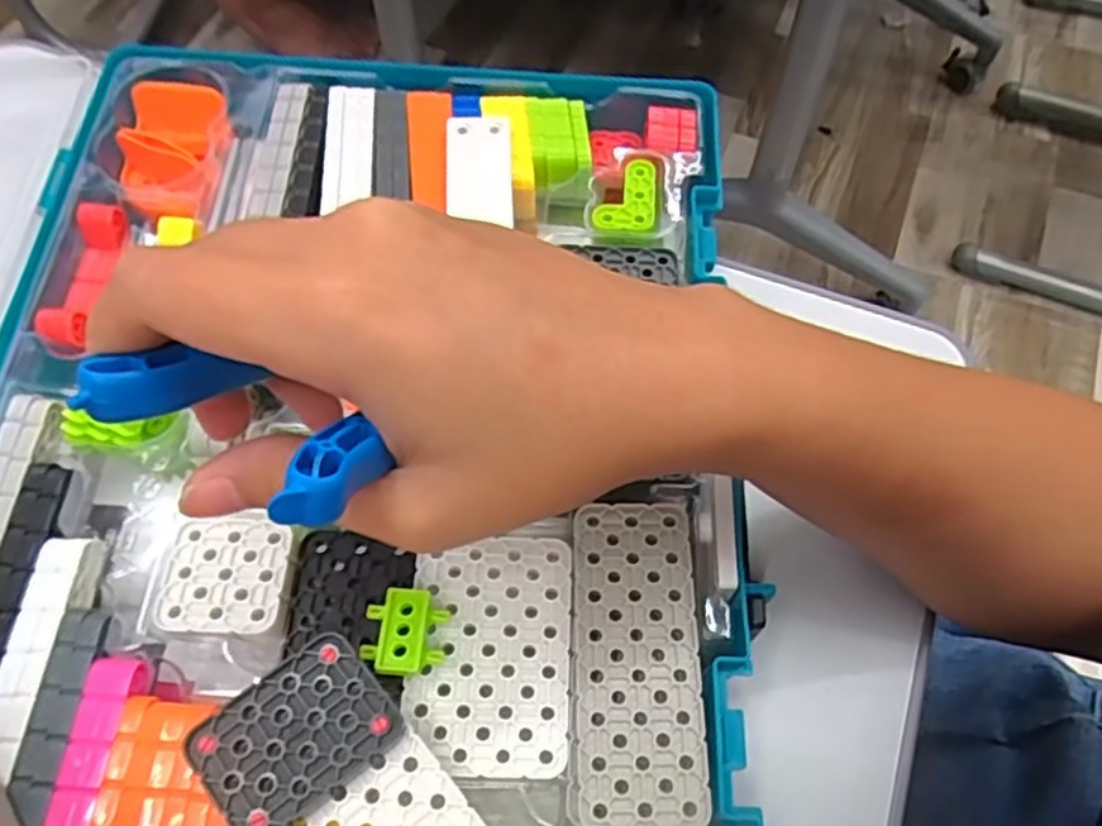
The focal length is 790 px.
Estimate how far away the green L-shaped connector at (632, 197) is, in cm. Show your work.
Edges: (633, 156), (633, 237)
Physical size ≈ 3.3 cm
Size in pixels = 237 − 156 = 81 px
Depth = focal length × physical size ÷ size in pixels = 790 × 3.3 ÷ 81 = 32.2 cm
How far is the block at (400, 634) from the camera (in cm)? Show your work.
Edges: (403, 587), (403, 680)
Physical size ≈ 2.8 cm
Size in pixels = 680 − 587 = 93 px
Depth = focal length × physical size ÷ size in pixels = 790 × 2.8 ÷ 93 = 23.8 cm
